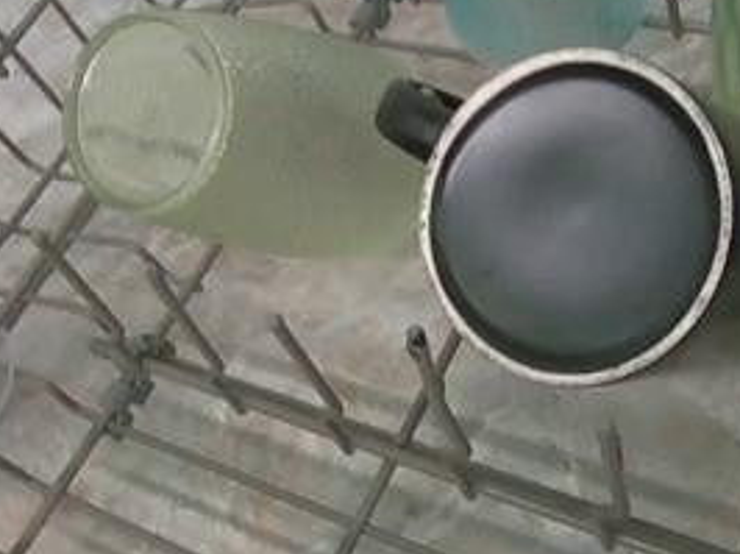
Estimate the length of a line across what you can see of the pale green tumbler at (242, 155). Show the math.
True size ≈ 6.4 cm
Edge pixels: (227, 243), (265, 24)
Size in pixels = sqrt((265 - 227)^2 + (243 - 24)^2) = 222 px
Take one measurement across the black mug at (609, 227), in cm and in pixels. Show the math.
True size ≈ 7.7 cm
Edge pixels: (569, 50), (642, 370)
Size in pixels = sqrt((642 - 569)^2 + (370 - 50)^2) = 328 px
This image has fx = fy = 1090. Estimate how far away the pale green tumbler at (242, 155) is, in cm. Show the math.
Depth = focal length * true size / size in pixels = 1090 * 6.4 / 222 = 31.4 cm
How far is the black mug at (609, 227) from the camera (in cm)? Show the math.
Depth = focal length * true size / size in pixels = 1090 * 7.7 / 328 = 25.6 cm
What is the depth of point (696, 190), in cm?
24.4
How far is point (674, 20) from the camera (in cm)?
39.7
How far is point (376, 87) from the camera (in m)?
0.339
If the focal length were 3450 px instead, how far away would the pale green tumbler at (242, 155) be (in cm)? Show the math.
Depth = focal length * true size / size in pixels = 3450 * 6.4 / 222 = 99.5 cm
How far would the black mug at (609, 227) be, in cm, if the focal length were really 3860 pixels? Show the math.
Depth = focal length * true size / size in pixels = 3860 * 7.7 / 328 = 90.6 cm
